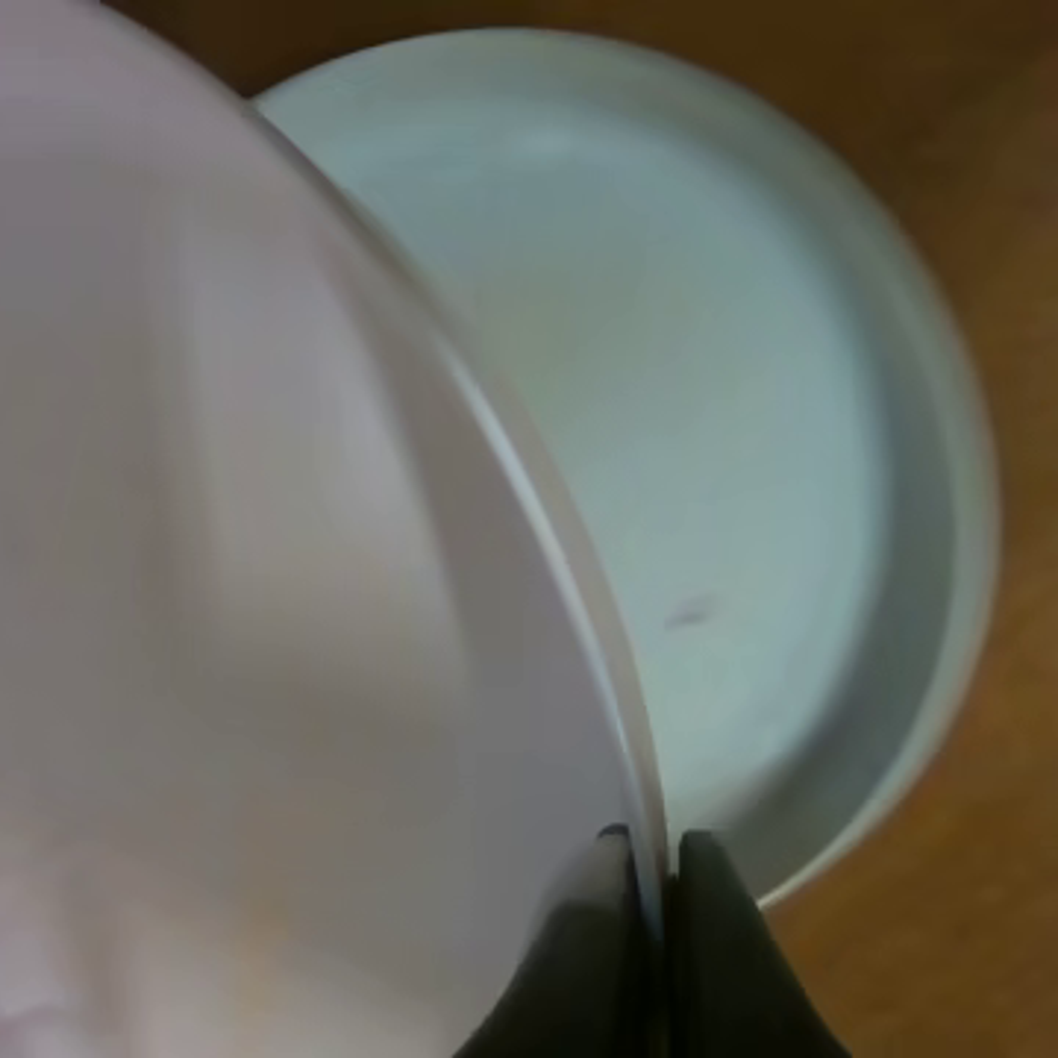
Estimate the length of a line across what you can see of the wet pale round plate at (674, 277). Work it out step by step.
Actual span ≈ 8.6 cm
Edges: (563, 471), (920, 267)
Apparent span = √((920 - 563)² + (471 - 267)²) = 411 px
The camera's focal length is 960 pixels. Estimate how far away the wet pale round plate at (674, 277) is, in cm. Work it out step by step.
Distance = focal length × actual span / apparent span = 960 × 8.6 / 411 = 20.1 cm
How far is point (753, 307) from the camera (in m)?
0.20
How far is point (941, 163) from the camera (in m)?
0.19
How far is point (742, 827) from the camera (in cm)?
21.5
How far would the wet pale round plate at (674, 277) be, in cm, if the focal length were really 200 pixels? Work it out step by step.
Distance = focal length × actual span / apparent span = 200 × 8.6 / 411 = 4.2 cm
